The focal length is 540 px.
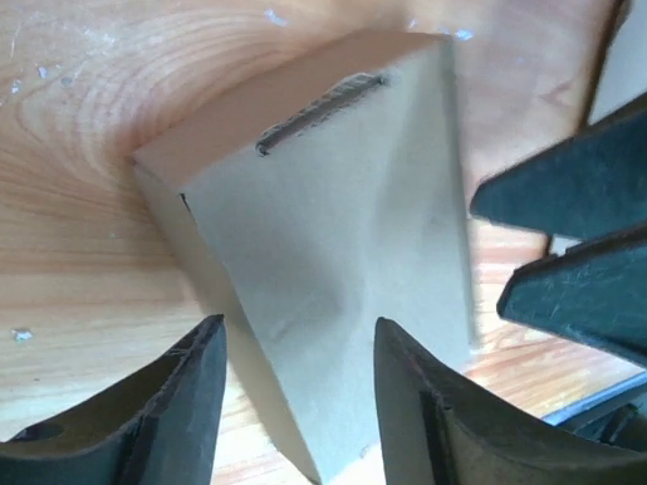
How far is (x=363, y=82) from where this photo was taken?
0.136 meters

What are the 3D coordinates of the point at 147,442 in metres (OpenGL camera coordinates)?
(-0.024, -0.028, -0.073)

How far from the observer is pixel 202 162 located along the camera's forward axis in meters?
0.117

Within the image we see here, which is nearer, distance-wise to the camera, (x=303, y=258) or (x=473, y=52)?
(x=303, y=258)

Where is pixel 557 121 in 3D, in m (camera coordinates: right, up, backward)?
(0.107, 0.055, -0.254)

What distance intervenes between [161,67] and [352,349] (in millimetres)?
95

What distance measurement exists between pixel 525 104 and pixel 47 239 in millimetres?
193

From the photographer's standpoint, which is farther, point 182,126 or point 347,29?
point 347,29

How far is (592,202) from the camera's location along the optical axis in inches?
7.02

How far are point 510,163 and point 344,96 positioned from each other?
13.2 cm

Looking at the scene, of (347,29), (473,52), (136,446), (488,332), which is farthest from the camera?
(488,332)

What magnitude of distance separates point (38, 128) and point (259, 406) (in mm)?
111

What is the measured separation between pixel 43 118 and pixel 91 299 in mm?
47

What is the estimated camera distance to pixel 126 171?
13.3 centimetres

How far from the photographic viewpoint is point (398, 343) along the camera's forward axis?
4.80 inches

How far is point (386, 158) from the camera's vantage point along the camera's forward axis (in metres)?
0.146

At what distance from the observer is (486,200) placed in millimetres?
181

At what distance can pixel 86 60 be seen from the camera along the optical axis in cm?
11.9

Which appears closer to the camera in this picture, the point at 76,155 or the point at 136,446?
the point at 136,446

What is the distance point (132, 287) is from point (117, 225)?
1.8 centimetres

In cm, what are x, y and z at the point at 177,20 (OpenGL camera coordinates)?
(-3.5, 5.2, -12.9)

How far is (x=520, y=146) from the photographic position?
0.793ft

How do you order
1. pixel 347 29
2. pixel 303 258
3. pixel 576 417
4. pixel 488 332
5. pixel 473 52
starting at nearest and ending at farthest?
pixel 303 258
pixel 347 29
pixel 473 52
pixel 488 332
pixel 576 417
